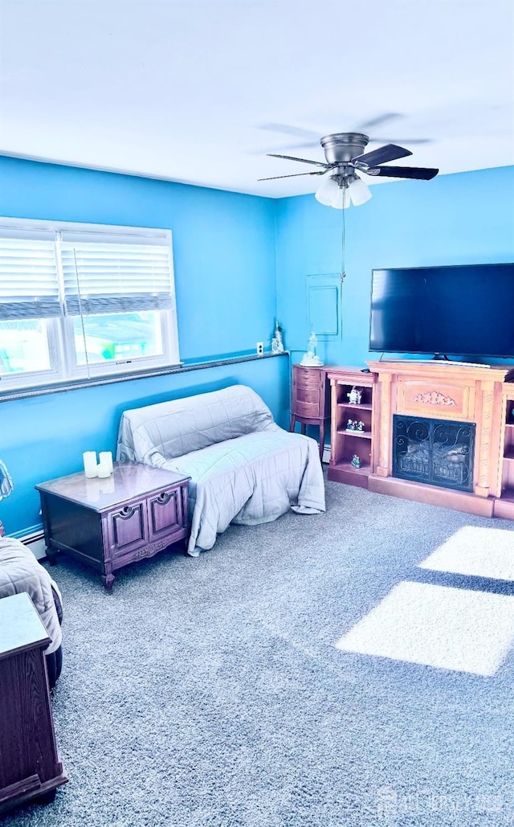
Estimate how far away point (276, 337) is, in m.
5.36
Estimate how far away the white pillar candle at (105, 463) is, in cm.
347.3
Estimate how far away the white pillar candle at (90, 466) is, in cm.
347.9
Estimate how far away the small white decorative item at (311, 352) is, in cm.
502.3
